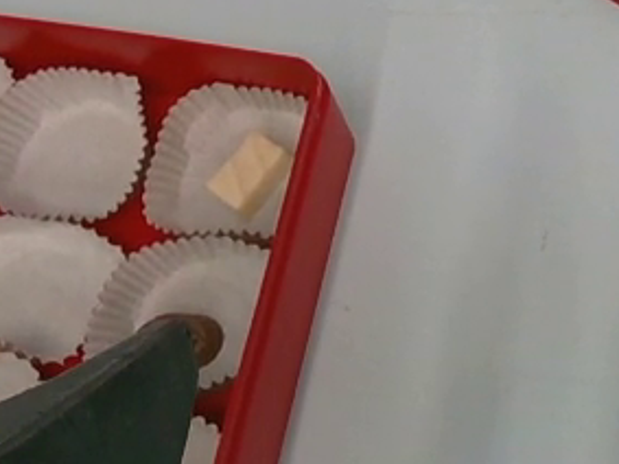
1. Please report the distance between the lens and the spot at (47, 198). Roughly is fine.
397 mm
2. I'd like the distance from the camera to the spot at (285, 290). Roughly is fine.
324 mm
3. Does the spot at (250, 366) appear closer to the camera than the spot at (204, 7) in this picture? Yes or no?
Yes
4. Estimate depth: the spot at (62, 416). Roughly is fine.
105 mm
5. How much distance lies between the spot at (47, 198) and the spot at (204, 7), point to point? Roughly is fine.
116 mm
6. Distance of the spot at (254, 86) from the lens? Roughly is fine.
376 mm
